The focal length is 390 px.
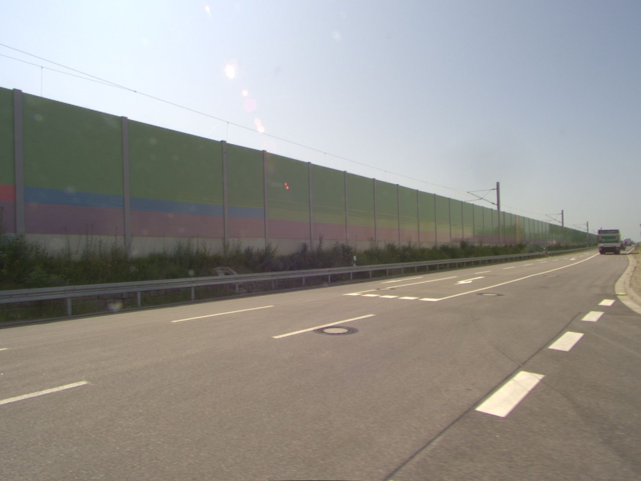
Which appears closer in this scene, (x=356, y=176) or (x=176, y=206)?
(x=176, y=206)

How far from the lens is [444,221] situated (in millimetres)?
40594

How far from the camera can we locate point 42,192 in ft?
43.6

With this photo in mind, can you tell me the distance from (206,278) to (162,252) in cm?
336

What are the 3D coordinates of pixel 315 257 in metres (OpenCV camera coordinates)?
(-0.32, 0.97, 23.35)

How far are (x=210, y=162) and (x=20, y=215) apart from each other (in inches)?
316

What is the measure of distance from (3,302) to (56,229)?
4416 mm

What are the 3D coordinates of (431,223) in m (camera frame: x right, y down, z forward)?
(10.61, -1.62, 38.02)

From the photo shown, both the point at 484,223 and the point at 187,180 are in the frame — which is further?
the point at 484,223

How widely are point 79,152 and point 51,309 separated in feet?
20.0

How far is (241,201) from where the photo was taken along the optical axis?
20.1 m

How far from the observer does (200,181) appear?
59.8ft

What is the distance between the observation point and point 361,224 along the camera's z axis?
1128 inches

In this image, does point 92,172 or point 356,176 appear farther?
point 356,176

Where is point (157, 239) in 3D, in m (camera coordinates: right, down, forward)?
(-6.89, -0.04, 16.44)

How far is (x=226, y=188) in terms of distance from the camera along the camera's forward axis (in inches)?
760

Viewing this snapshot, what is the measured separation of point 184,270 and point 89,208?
4.12m

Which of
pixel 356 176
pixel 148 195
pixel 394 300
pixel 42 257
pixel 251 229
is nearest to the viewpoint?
pixel 394 300

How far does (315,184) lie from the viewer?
24.7 meters

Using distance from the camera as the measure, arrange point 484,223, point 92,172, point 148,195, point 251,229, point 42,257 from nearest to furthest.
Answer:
point 42,257 → point 92,172 → point 148,195 → point 251,229 → point 484,223

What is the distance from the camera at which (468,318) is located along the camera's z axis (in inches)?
340

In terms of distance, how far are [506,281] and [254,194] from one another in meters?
13.0

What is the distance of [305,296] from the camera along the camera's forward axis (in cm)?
1400
